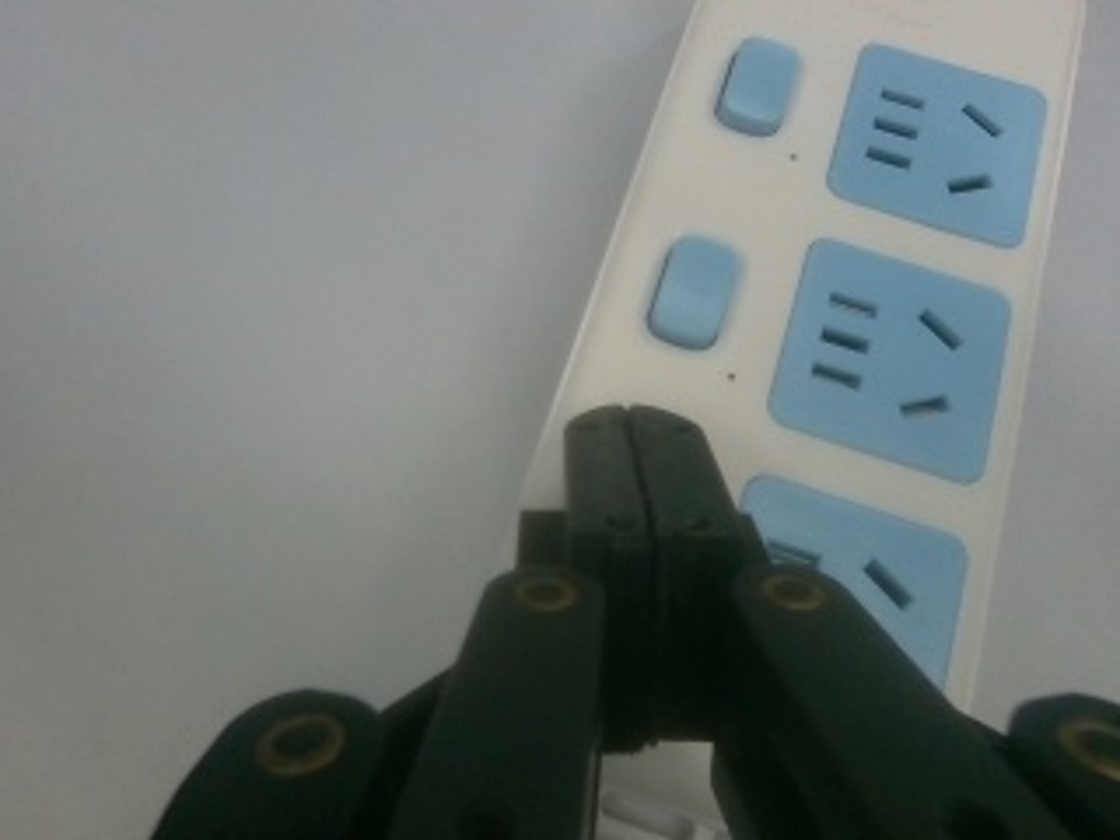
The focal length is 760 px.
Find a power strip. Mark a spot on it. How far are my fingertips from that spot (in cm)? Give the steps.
Where the fingertips would meet: pixel (618, 463), depth: about 11.2 cm
Power strip: pixel (813, 299), depth: about 12.4 cm
Ahead = object depth - fingertip depth = 12.4 - 11.2 = 1.2 cm
Right of the fingertips: about 3.3 cm
Down from the fingertips: about -2.6 cm
Total distance = sqrt(ahead^2 + right^2 + down^2) = sqrt(1.2^2 + 3.3^2 + (-2.6)^2) = 4.4 cm
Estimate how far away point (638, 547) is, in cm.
7.6
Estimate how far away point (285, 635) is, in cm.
13.5
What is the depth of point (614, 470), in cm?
8.6
